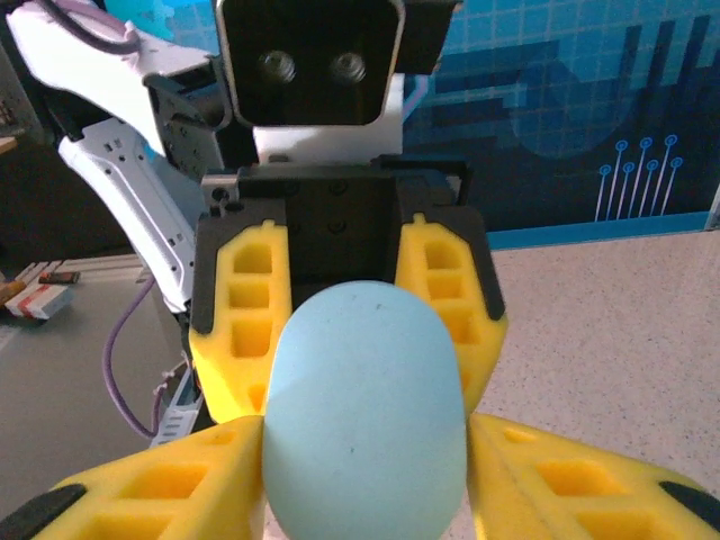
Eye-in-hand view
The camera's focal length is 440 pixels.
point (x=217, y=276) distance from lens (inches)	4.6
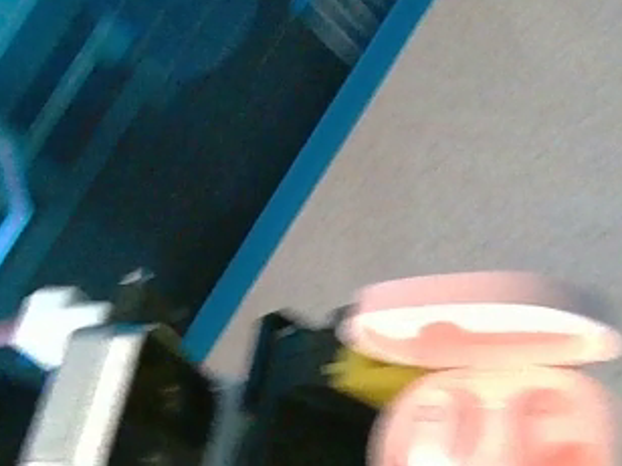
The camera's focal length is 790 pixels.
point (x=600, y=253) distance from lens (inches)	21.3
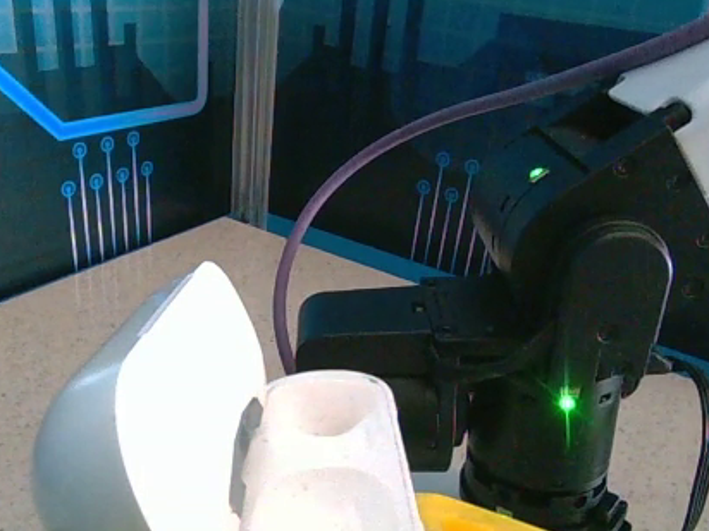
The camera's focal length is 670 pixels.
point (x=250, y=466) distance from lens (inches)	3.1
